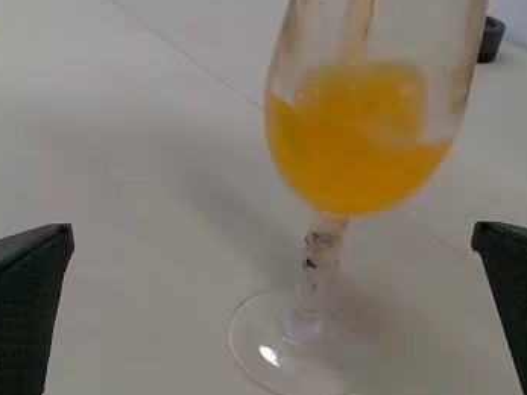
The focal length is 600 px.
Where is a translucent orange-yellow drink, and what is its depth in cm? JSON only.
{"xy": [348, 149], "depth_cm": 18.0}
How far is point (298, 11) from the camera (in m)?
0.180
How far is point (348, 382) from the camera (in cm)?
25.7
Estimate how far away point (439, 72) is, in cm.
17.2
